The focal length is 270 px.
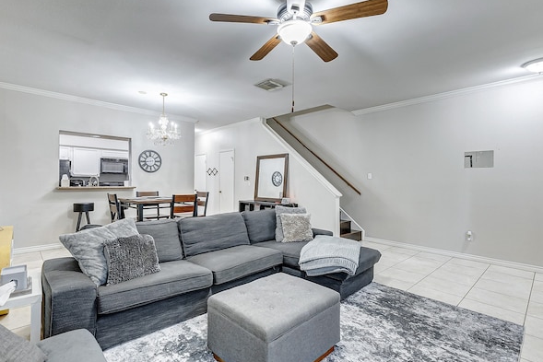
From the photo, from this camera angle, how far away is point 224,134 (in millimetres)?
7760

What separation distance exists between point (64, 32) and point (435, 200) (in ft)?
18.1

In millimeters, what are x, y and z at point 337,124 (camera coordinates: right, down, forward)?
(1442, -1224, 6040)

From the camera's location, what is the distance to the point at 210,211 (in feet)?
26.4

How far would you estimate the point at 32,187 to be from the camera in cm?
444

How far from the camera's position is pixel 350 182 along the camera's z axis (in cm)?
588

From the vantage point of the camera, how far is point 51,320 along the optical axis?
5.55ft

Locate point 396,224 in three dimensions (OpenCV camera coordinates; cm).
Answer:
(233, 81, 515)

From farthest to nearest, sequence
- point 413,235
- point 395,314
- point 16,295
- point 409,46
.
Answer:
point 413,235
point 409,46
point 395,314
point 16,295

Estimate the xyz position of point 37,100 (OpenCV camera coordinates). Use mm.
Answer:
(-3889, -1330, 4486)

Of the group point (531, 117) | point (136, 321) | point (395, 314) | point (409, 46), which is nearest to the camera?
point (136, 321)

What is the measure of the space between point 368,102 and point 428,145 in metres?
1.28

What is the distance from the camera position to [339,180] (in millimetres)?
6056

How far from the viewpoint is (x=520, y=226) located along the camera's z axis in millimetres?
3949

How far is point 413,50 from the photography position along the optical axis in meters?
3.07

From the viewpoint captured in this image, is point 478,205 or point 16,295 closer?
point 16,295

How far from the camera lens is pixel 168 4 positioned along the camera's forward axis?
2257mm

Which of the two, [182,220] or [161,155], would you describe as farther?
[161,155]

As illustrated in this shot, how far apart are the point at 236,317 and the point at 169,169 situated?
5061mm

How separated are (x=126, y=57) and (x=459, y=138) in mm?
4928

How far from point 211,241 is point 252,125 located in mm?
4408

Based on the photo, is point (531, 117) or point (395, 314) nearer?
point (395, 314)

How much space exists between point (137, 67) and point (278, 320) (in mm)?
3476
